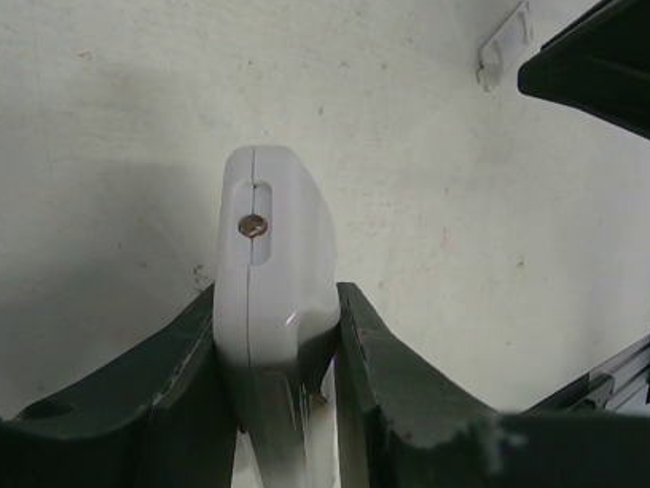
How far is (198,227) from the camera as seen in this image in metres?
0.183

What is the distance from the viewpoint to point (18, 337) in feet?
0.482

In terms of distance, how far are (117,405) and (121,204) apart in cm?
9.5

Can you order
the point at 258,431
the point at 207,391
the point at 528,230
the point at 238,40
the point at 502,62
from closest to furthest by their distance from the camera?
the point at 207,391, the point at 258,431, the point at 238,40, the point at 502,62, the point at 528,230

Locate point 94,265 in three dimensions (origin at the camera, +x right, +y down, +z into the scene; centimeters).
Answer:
(-5.9, 0.5, 15.9)

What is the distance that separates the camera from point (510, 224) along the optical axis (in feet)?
1.167

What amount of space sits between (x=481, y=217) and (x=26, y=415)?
11.14 inches

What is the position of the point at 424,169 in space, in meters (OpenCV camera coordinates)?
(0.043, -0.032, 0.274)

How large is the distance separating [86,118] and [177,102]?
2.8 cm

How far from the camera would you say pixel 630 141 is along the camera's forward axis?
0.513 meters

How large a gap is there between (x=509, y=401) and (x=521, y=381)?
0.019 m

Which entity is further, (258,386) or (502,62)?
(502,62)

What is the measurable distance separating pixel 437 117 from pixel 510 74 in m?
0.074

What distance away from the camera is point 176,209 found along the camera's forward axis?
0.575 ft

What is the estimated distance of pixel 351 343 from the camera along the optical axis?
0.336 ft

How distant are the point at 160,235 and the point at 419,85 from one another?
5.37 inches

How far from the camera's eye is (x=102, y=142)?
0.504 ft

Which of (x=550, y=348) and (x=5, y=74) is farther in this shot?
(x=550, y=348)

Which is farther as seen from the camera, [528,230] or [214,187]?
[528,230]

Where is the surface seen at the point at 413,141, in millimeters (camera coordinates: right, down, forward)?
(37, -43, 263)

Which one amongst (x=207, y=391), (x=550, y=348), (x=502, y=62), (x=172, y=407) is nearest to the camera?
(x=172, y=407)

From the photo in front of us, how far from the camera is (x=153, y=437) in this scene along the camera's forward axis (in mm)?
66

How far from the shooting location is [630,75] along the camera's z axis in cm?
23.7
